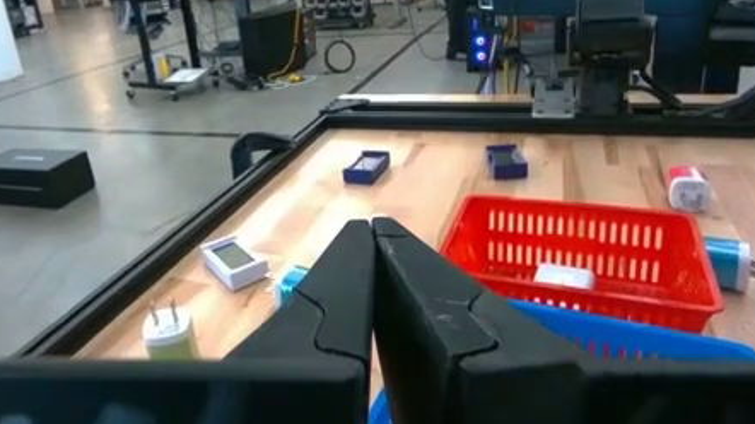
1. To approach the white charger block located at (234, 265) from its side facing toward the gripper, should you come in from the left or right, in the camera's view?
right
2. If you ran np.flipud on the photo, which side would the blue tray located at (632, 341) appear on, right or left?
right
